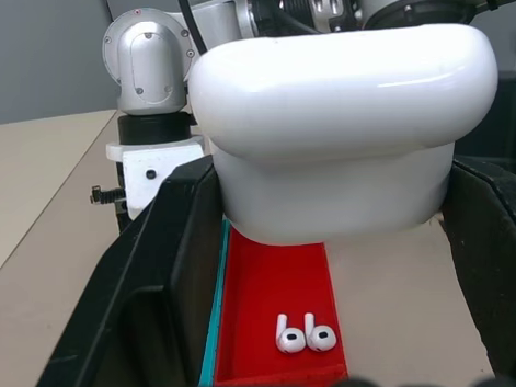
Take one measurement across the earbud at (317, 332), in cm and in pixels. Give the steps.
Actual size ≈ 1.7 cm
Endpoints: (305, 332), (333, 332)
Size in the image = 333 - 305 = 28 px
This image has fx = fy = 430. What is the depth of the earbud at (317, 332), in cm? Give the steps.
Depth = focal length × actual size / size in the image = 430 × 1.7 / 28 = 26.1 cm
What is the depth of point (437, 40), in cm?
7.2
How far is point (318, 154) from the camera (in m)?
0.07
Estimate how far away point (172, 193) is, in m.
0.08
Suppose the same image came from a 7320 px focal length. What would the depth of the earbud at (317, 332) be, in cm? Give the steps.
Depth = focal length × actual size / size in the image = 7320 × 1.7 / 28 = 444.4 cm
